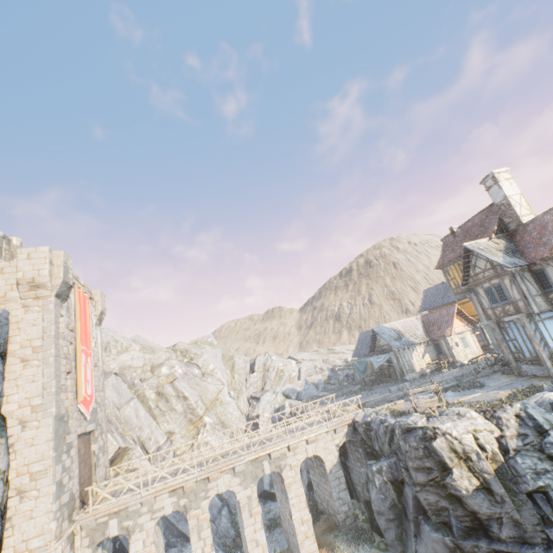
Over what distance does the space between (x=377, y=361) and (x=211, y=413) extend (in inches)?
802

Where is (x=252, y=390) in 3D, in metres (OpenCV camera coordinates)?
(-3.34, 15.96, 38.84)

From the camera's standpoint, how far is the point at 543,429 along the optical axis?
11.9m

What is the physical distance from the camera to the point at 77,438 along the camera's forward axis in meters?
16.3

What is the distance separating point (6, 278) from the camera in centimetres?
1574

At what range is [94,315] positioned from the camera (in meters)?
22.9

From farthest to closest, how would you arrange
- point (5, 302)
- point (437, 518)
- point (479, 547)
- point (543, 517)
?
point (5, 302) → point (437, 518) → point (479, 547) → point (543, 517)

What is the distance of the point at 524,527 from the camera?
11.1 metres

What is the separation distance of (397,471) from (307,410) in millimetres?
13296

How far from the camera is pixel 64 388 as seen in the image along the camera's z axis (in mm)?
15641

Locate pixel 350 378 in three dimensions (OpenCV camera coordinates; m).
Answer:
(10.85, 14.92, 40.62)

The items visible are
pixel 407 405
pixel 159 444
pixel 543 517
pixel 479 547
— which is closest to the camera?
pixel 543 517

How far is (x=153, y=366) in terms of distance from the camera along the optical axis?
1346 inches

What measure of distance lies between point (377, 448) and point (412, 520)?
3.83m

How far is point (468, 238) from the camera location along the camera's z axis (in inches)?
952

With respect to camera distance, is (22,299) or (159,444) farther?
(159,444)

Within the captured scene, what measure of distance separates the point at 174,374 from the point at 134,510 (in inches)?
773

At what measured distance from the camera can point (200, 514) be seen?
53.0 ft

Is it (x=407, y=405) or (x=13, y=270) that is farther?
(x=407, y=405)

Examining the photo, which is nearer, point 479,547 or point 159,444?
point 479,547

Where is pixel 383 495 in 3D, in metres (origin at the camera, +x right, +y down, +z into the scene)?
(6.24, 12.81, 16.17)

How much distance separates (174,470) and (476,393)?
2086 cm

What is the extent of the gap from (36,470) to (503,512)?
20967 mm
